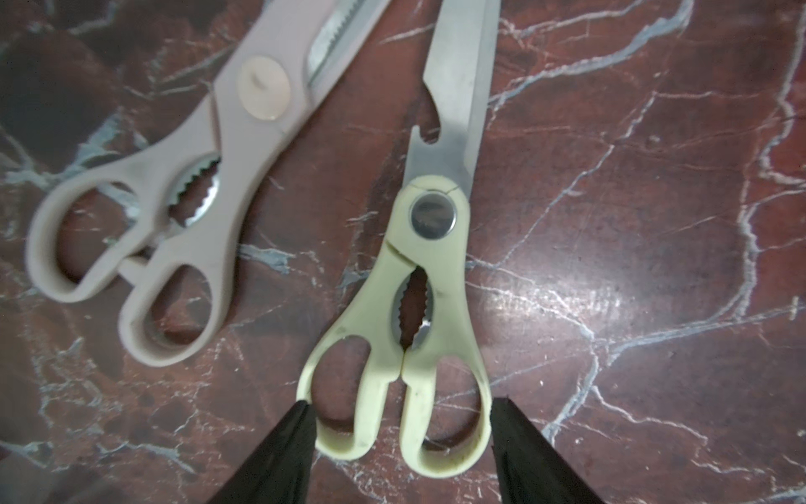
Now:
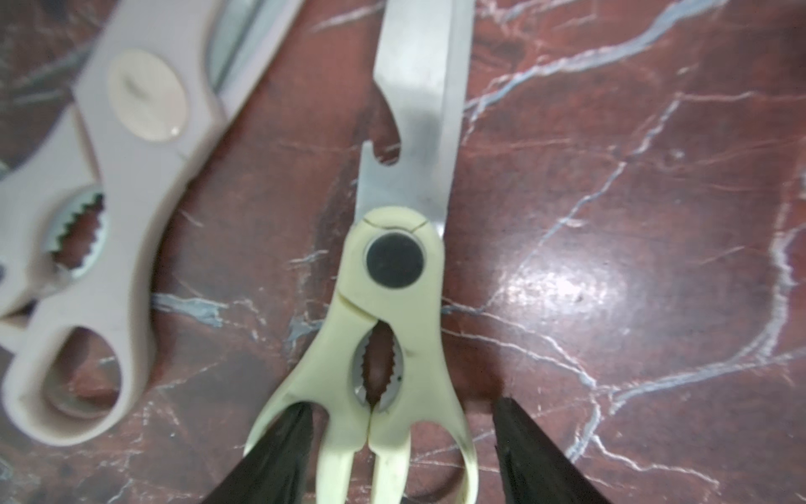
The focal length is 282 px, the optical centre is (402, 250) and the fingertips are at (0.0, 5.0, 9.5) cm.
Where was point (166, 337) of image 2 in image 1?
[244, 281]
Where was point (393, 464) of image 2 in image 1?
[421, 395]
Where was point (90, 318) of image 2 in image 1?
[195, 257]
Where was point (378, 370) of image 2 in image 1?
[412, 313]
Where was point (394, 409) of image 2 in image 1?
[425, 344]
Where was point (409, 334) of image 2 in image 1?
[440, 278]
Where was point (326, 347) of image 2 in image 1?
[374, 288]
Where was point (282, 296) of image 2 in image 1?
[339, 248]
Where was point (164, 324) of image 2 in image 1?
[244, 270]
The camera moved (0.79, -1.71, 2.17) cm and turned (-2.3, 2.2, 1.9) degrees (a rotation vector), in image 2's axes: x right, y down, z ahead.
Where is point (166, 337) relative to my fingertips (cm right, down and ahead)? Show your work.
In image 1: (244, 281)
Lens distortion: small
With the camera's turn undone = (244, 281) rotated by (2.3, -2.2, -1.9) degrees = (231, 276)
Shift in x = 231 - 166 = 65 px
Pixels from centre = 231 - 402 = -171 px
Depth = (focal length * move right - pixels from centre * move ahead) / shift = (282 * 0.79 - (-171) * 2.17) / 65 = (222.78 - (-371.07)) / 65 = 593.85 / 65 = 9.1 cm
Right of the camera: about -7.7 cm
Down from the camera: about 2.6 cm
Offset = (right, down, depth) - fingertips = (-7.7, 2.6, 9.1) - (0.0, 5.0, 9.5) = (-7.7, -2.4, -0.4) cm
If I closed now, would that point be between the fingertips? no
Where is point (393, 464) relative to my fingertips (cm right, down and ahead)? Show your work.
In image 1: (421, 395)
Lens distortion: small
With the camera's turn undone = (421, 395) rotated by (2.3, -2.2, -1.9) degrees = (414, 380)
Shift in y = 380 - 464 = -84 px
Pixels from centre = 380 - 250 = 130 px
Depth = (focal length * move down - pixels from centre * move ahead) / shift = (282 * (-1.71) - 130 * 2.17) / (-84) = (-482.22 - 282.1) / (-84) = -764.32 / (-84) = 9.1 cm
Right of the camera: about -0.3 cm
Down from the camera: about 6.5 cm
Offset = (right, down, depth) - fingertips = (-0.3, 6.5, 9.1) - (0.0, 5.0, 9.5) = (-0.3, 1.5, -0.4) cm
If I closed now, would that point be between the fingertips? maybe
